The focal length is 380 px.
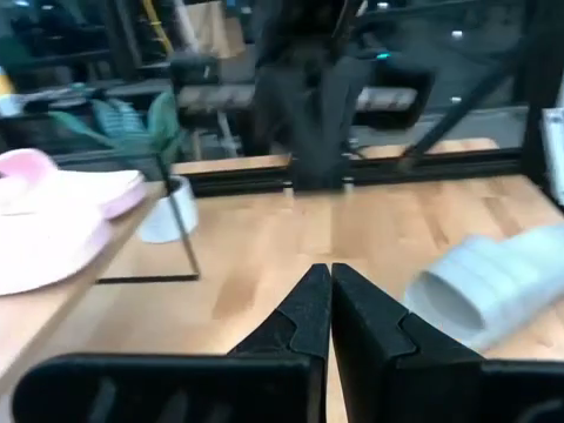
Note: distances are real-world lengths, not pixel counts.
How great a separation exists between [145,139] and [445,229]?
0.462m

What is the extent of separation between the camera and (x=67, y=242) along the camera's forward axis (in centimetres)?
29.4

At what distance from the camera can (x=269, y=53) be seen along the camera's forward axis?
0.877 feet

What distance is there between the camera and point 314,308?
0.245 ft

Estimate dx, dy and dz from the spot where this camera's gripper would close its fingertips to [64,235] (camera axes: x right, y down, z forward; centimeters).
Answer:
(-18.5, -0.1, 19.4)

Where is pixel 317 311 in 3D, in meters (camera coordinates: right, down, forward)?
(0.007, 0.019, 0.073)

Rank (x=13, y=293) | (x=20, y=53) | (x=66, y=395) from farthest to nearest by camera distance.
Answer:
(x=20, y=53)
(x=13, y=293)
(x=66, y=395)

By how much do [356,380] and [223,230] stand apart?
0.563m

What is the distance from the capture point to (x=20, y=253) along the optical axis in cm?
29.7

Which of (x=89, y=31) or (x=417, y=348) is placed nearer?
(x=417, y=348)

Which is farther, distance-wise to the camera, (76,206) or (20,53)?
(20,53)

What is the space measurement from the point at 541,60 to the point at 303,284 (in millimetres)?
665

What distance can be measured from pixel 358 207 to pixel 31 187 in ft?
1.490

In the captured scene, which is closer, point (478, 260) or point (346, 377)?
point (346, 377)

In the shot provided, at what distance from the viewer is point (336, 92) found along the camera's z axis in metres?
0.252

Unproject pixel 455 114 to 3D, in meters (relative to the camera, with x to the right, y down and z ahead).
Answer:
(0.284, -0.159, 0.612)

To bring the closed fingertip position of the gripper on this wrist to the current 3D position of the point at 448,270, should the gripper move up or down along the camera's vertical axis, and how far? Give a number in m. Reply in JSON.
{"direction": "down", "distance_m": 0.042}

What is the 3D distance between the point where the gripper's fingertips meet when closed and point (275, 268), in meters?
0.420

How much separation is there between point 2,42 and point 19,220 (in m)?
3.265

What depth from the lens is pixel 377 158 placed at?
2.558 feet

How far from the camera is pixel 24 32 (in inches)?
110.88

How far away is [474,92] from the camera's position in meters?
0.595

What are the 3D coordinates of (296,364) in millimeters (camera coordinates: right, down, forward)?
(1, 15, 36)

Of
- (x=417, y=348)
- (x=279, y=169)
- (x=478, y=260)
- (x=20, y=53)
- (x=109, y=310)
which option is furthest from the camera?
(x=20, y=53)

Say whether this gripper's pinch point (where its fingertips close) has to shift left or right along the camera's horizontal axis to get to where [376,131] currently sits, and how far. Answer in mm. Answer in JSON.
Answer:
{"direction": "right", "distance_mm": 64}

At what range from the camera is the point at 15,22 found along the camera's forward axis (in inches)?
109.57

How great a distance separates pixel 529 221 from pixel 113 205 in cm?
54.2
